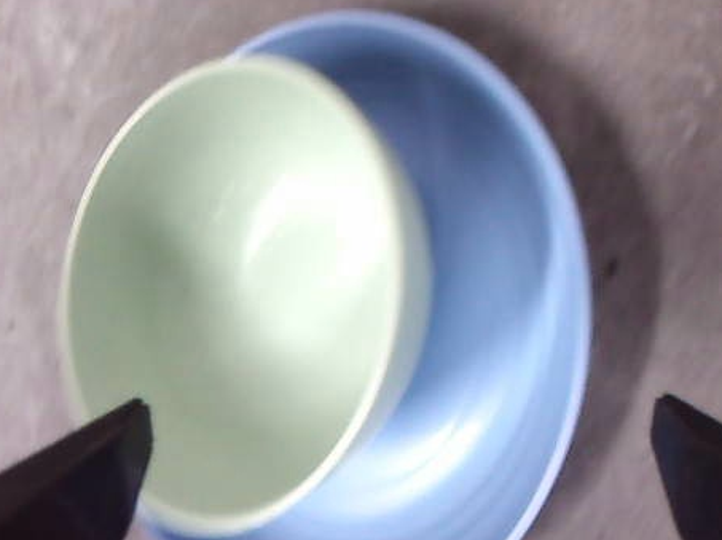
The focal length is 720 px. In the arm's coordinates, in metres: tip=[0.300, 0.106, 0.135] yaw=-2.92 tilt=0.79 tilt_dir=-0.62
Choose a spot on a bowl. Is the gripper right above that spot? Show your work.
Bowl: at (236, 290)
Where the gripper would land: (578, 411)
Offset right in the picture ≈ -0.139 m
Offset up in the picture ≈ 0.043 m
Picture right, in the arm's axes = (cos(yaw), sin(yaw)) = (cos(-2.92), sin(-2.92)) = (-0.976, -0.220)
Picture up, in the arm's axes = (-sin(yaw), cos(yaw)) = (0.220, -0.976)
Move = offset right * picture right + offset up * picture up = -0.139 * (-0.976, -0.220) + 0.043 * (0.220, -0.976) = (0.145, -0.011) m
New position = tip + move = (0.300, 0.106) + (0.145, -0.011) = (0.445, 0.095) m
Length of the move = sqrt(0.145^2 + (-0.011)^2) = 0.145 m
Lined up (within 0.02 m)? 0.145 >= 0.02, so no
